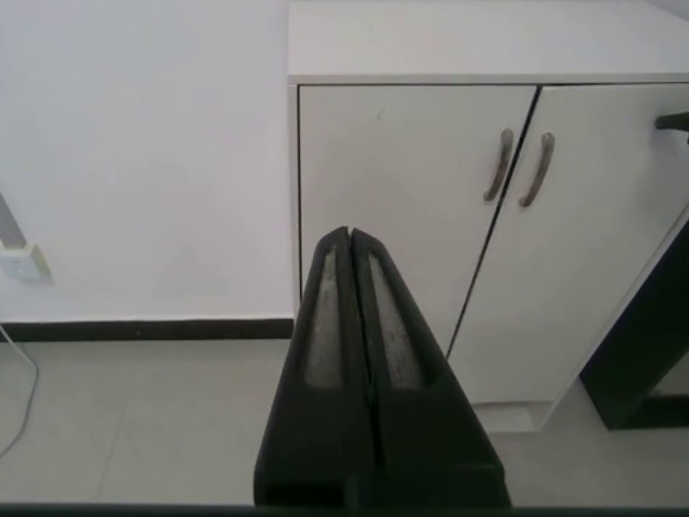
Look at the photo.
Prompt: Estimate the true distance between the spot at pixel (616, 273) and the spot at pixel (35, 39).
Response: Roughly 840 mm in a straight line.

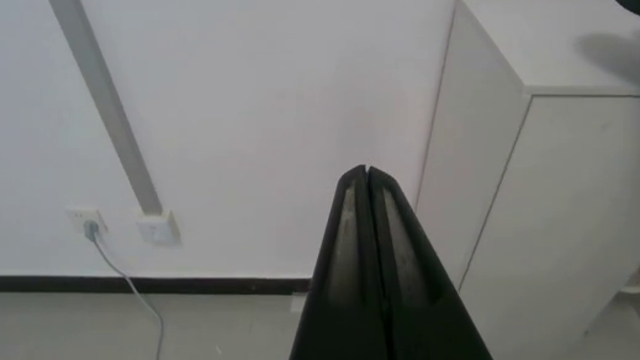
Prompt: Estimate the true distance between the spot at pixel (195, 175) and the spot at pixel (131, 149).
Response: Roughly 113 mm in a straight line.

